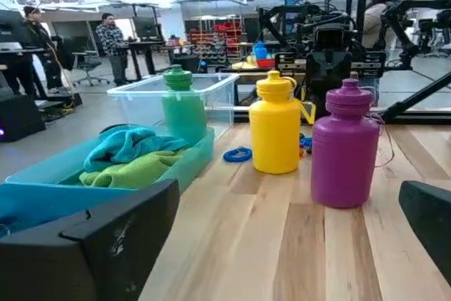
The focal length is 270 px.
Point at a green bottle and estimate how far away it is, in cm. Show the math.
Pixel: (185, 115)
Opposite edges: (163, 108), (202, 101)
Size in the image = √((202 - 163)² + (108 - 101)²) = 40 px
Physical size ≈ 8.4 cm
Depth = focal length × physical size / size in the image = 270 × 8.4 / 40 = 56.7 cm
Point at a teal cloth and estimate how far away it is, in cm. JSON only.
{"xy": [128, 141], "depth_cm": 45.1}
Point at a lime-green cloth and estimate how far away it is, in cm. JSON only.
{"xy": [134, 175], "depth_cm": 40.1}
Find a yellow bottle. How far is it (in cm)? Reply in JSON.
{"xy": [274, 112], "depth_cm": 44.7}
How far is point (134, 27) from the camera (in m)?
3.757
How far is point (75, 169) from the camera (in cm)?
47.7
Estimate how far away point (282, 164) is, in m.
0.495
